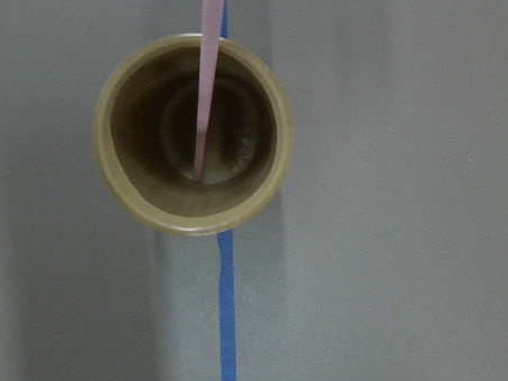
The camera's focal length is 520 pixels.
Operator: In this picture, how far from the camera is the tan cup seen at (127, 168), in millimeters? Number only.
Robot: 225
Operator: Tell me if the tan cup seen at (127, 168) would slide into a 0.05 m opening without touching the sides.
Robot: No.
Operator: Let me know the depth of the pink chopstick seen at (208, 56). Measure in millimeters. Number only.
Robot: 205
